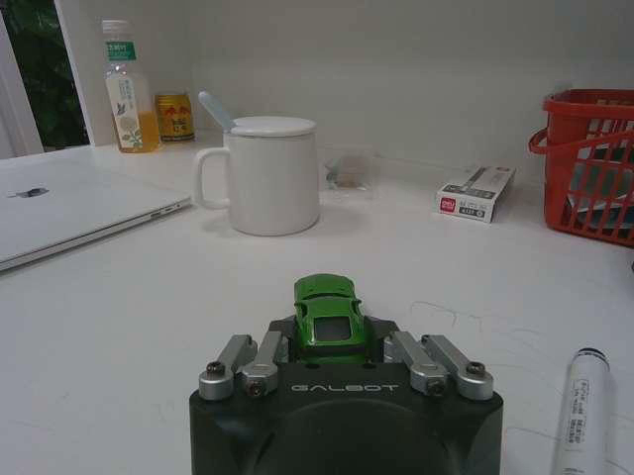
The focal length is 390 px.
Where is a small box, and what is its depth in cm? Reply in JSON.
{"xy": [475, 193], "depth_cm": 39.4}
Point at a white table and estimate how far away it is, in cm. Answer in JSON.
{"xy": [140, 297], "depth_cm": 26.9}
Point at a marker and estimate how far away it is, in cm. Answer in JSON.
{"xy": [580, 412], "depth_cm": 16.8}
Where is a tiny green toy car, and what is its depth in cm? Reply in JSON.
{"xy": [326, 309], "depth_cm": 20.3}
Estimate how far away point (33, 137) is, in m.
1.798
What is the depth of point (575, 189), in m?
0.335
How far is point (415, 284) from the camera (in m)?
0.282
